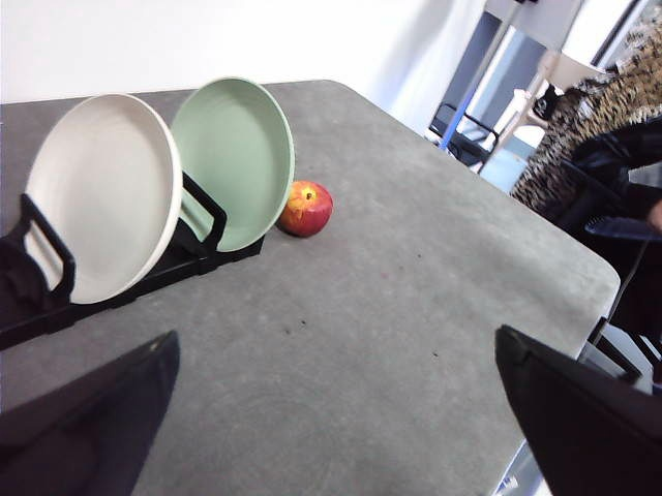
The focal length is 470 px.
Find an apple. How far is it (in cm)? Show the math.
Pixel: (308, 207)
Edges: (297, 235), (317, 184)
Apparent size = √((317 − 297)² + (235 − 184)²) = 55 px
Physical size ≈ 7.4 cm
Depth = focal length × physical size ÷ apparent size = 470 × 7.4 ÷ 55 = 63.2 cm
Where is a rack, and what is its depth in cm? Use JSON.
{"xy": [35, 310], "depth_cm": 42.6}
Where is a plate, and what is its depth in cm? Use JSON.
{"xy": [231, 128], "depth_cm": 56.3}
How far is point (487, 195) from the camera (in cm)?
94.1
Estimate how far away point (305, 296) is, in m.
0.569
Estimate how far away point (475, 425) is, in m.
0.507
